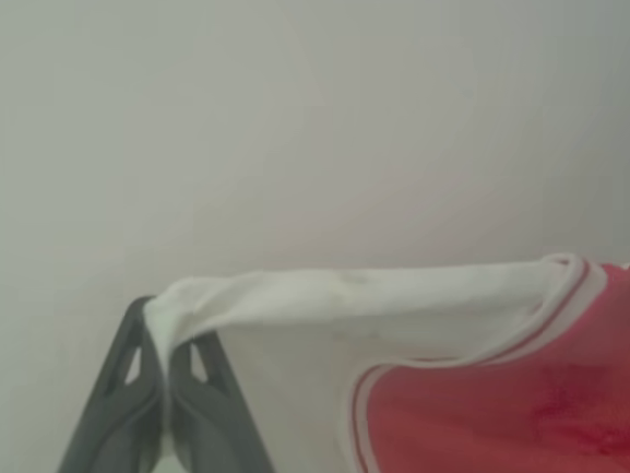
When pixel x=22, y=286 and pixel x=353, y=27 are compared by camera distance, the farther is pixel x=353, y=27.
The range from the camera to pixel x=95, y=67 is 249 mm.
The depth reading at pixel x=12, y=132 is 240 mm.
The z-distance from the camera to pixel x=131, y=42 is 253 mm.
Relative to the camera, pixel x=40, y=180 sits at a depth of 251 mm.
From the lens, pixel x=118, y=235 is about 275 mm away.
